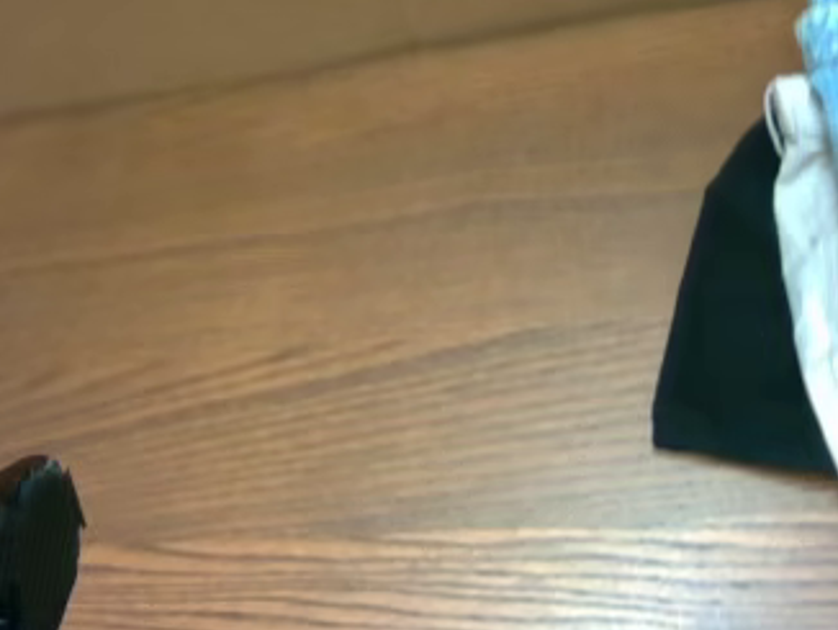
the black garment at (733, 412) left/right from fingers ... Right 5.7 inches
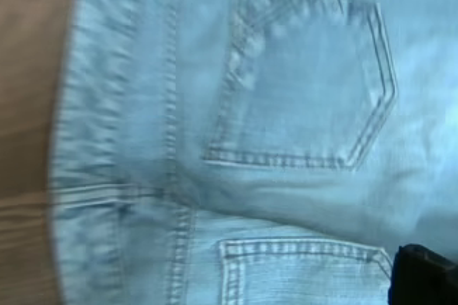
the denim at (342, 89) left/right from fingers ... Right 4.6 inches
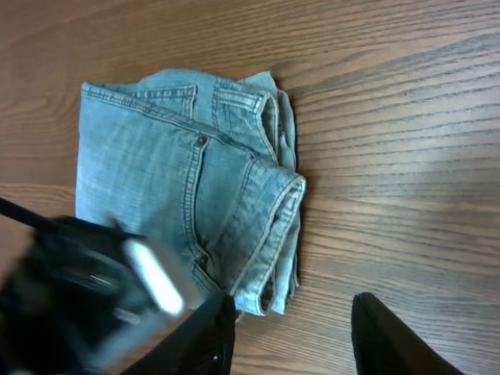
the denim left/right from fingers ... Left 3.7 inches
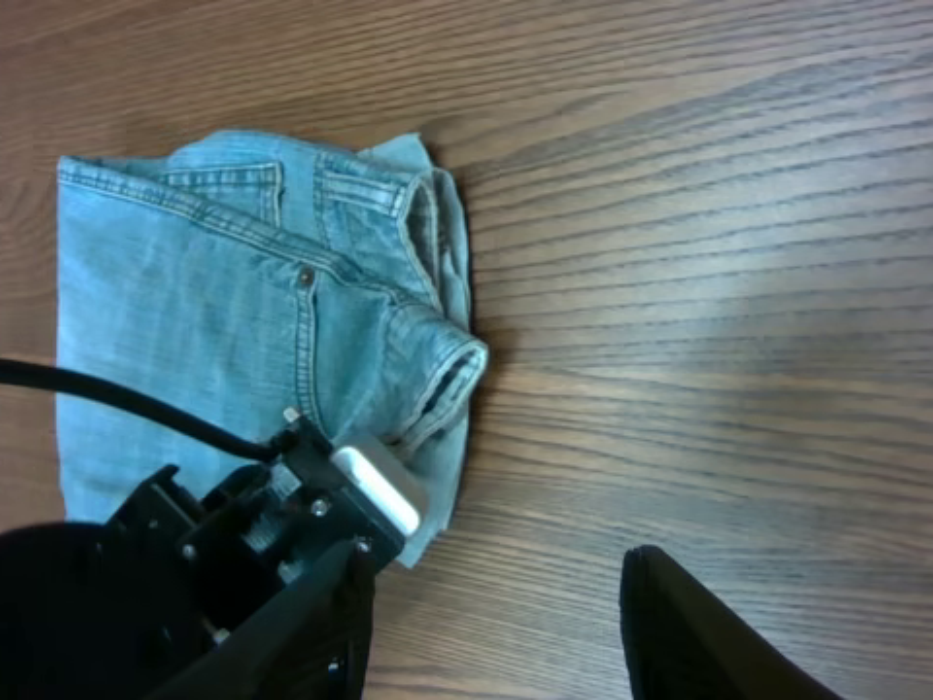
the denim left/right from fingers ... Left 4.8 inches
